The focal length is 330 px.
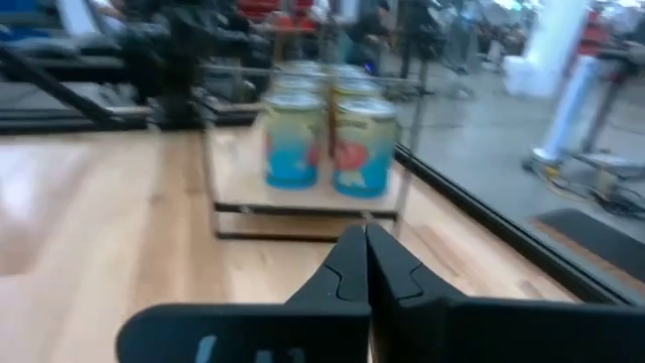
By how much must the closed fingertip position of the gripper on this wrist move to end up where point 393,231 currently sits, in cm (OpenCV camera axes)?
(6.9, 4.2, 29.3)

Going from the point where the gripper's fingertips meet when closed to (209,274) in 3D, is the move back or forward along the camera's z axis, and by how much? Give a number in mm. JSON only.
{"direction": "forward", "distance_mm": 208}

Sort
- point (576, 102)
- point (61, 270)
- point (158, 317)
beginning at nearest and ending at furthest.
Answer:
point (158, 317) < point (61, 270) < point (576, 102)

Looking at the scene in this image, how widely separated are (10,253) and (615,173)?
11.673 feet

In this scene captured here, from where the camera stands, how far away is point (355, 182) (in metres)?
0.371

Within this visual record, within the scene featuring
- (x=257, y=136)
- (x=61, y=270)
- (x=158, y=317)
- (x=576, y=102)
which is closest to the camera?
(x=158, y=317)

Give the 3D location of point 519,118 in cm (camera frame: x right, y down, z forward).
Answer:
(251.9, -84.2, 426.8)

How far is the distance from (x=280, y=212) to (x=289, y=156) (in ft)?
0.208

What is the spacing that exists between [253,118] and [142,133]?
22.3 centimetres

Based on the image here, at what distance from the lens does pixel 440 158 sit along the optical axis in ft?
9.702

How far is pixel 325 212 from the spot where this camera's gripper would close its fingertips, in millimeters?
250

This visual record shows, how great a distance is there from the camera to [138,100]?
103.3cm

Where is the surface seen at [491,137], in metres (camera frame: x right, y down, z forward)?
(1.777, -0.488, 3.543)

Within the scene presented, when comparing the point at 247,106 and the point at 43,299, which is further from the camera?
the point at 247,106

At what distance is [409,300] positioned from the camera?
0.060 metres

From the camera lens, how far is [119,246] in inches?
13.49

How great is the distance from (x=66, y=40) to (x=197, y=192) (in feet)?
3.213

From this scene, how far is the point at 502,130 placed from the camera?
3.783 metres

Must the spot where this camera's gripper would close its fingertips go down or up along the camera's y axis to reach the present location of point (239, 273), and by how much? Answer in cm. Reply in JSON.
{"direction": "down", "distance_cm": 7.2}

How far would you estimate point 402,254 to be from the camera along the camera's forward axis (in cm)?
8.0

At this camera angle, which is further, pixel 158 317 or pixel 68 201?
pixel 68 201

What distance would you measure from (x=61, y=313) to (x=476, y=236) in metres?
0.433

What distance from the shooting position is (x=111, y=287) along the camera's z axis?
293mm

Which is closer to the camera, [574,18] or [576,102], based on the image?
[576,102]

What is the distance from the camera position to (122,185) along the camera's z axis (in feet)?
1.498

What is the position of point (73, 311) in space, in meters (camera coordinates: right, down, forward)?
(-0.214, 0.108, 0.268)

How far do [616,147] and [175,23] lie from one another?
13.216 ft
